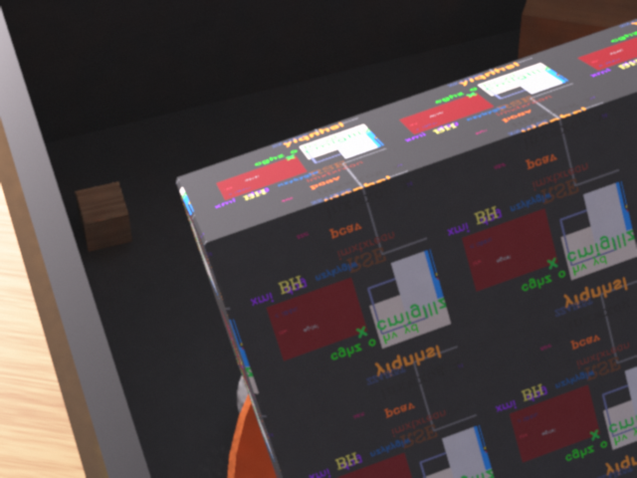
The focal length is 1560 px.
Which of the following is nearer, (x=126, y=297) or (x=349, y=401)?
(x=349, y=401)

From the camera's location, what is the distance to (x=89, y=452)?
558mm

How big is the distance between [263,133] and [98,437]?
0.328 metres

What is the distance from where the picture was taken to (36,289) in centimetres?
65.4

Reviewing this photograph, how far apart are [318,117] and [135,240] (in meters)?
0.117

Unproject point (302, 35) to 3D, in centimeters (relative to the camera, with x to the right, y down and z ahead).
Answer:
(-0.8, -10.1, 77.7)

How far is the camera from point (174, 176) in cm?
76.0

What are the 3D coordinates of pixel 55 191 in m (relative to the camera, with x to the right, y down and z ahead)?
(-0.090, -0.016, 0.534)

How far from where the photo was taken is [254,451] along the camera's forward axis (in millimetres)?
611

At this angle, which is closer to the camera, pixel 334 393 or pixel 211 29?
pixel 334 393

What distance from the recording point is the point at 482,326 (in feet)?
1.373

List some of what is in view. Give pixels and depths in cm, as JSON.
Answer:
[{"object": "block", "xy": [104, 216], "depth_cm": 71.7}]

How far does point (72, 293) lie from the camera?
50.7 centimetres

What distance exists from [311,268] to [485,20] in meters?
0.437

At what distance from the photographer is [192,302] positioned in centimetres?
71.3

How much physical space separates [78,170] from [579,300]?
392mm

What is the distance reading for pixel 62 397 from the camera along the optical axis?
0.684 m
